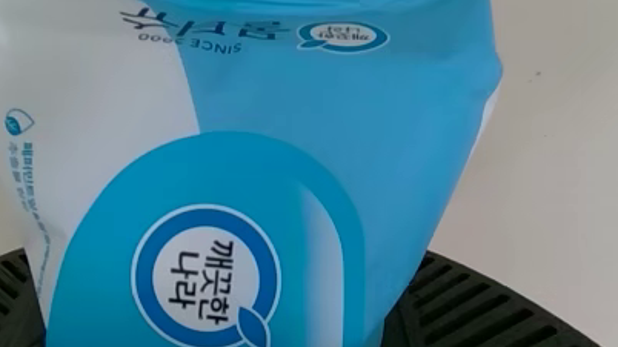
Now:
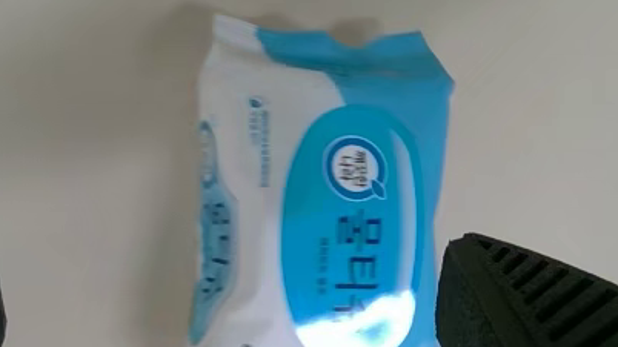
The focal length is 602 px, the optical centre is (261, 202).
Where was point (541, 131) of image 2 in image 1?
out of view
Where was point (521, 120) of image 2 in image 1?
out of view
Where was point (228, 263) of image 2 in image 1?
moved
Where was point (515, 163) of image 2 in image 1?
out of view
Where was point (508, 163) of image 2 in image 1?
out of view
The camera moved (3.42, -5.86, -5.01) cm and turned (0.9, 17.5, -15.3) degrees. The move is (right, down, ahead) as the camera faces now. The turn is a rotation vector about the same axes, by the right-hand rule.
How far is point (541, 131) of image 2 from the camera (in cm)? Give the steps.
Same point in image 1: out of view, so can't triangulate
Depth by eye ~ 24.6 cm
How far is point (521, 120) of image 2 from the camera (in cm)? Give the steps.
Same point in image 1: out of view, so can't triangulate
Depth by eye ~ 24.3 cm
